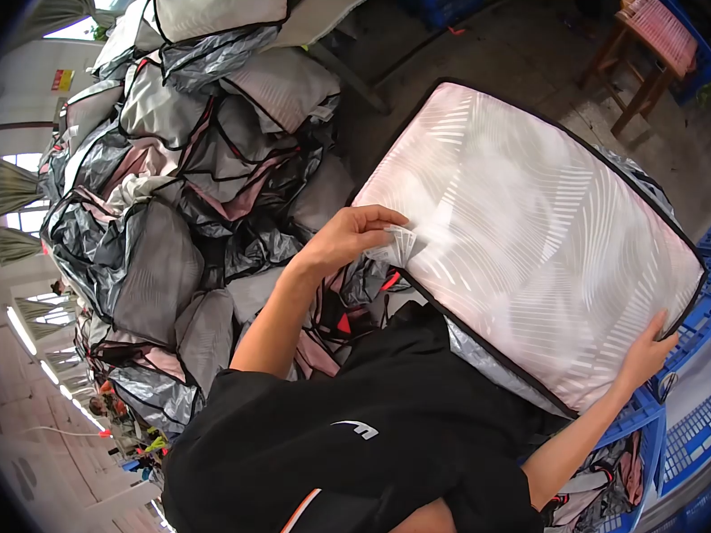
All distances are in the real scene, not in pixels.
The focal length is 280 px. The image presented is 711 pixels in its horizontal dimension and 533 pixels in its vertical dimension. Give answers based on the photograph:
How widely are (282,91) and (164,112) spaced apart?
0.327 m

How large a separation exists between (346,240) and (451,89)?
32.6 cm

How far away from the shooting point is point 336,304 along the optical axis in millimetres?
1104

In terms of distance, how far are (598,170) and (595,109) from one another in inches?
33.93

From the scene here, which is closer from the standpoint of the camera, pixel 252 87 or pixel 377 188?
pixel 377 188

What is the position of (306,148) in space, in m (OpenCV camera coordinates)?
(-0.174, -0.407, 0.883)

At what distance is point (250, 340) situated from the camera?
362 millimetres

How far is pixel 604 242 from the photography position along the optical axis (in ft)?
0.894

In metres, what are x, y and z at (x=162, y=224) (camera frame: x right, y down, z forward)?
(-0.506, -0.109, 0.585)

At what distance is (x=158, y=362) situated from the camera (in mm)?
653

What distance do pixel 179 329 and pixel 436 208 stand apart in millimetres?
750

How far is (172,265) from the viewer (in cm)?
64.8

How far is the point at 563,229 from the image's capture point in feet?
0.979

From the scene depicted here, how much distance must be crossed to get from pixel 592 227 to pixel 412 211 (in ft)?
0.916

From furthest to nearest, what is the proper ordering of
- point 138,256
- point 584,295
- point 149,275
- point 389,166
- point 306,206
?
point 306,206, point 149,275, point 138,256, point 389,166, point 584,295

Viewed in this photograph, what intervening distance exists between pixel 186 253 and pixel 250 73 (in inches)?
20.80

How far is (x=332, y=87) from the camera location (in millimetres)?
702

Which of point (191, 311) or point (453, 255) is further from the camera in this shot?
point (191, 311)

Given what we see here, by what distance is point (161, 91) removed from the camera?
0.495 m

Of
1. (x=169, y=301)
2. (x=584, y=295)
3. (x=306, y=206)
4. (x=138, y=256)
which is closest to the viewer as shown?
(x=584, y=295)

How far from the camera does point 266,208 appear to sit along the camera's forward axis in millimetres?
942

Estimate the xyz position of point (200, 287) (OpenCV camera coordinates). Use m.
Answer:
(-0.526, 0.070, 0.827)

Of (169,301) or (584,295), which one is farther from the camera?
(169,301)
